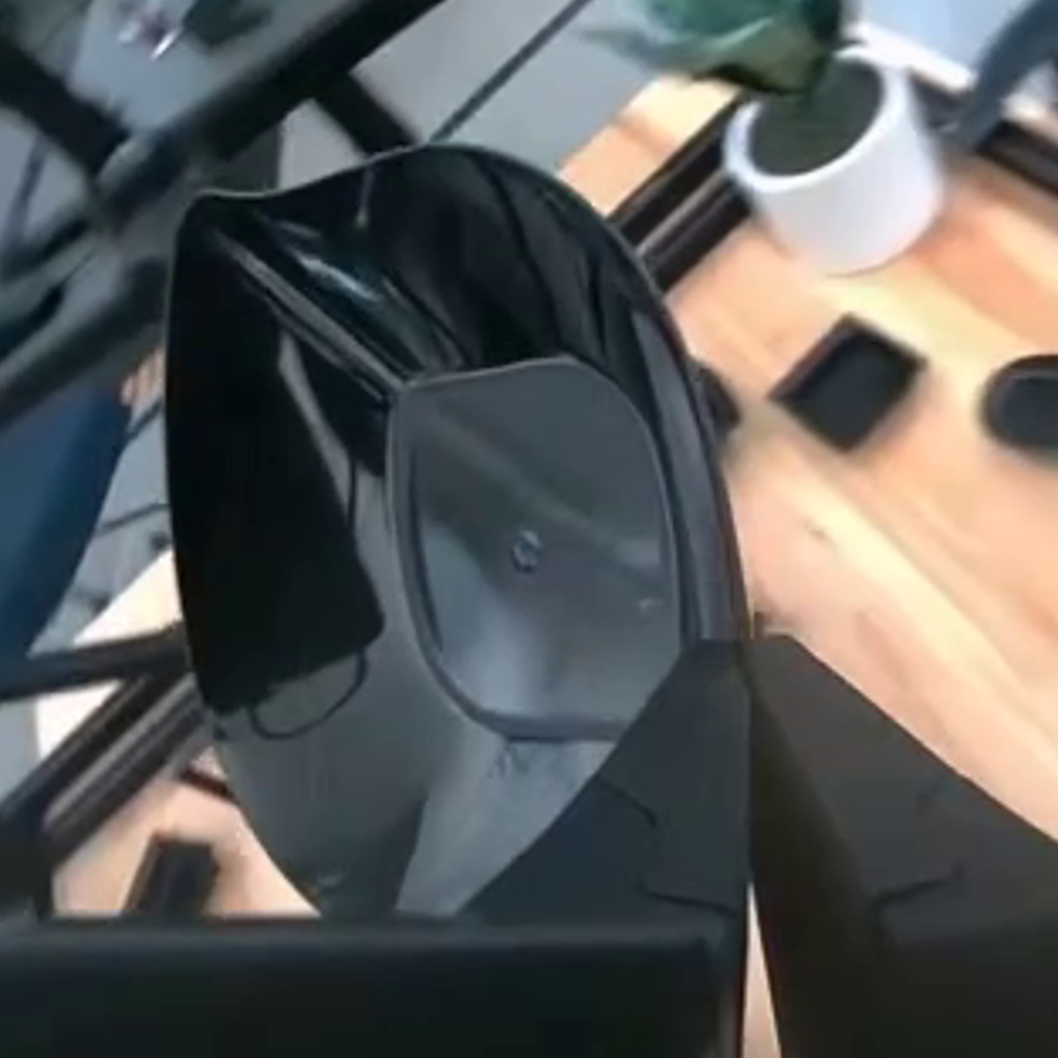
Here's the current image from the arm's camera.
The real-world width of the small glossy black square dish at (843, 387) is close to 0.059 m.
